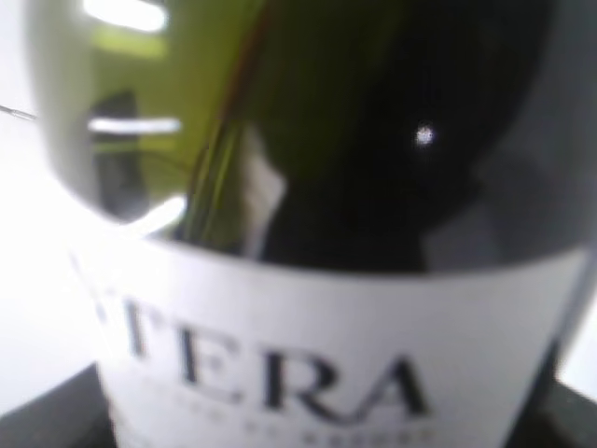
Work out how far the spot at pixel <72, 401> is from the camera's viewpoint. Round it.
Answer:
7 centimetres
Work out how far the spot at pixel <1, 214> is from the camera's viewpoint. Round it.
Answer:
32 centimetres
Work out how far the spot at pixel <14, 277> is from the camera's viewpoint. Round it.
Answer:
33 centimetres
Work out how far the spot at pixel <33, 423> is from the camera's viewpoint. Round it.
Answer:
7 centimetres
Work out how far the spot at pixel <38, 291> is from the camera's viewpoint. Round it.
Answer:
34 centimetres
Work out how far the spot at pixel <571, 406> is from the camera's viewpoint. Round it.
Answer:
7 centimetres
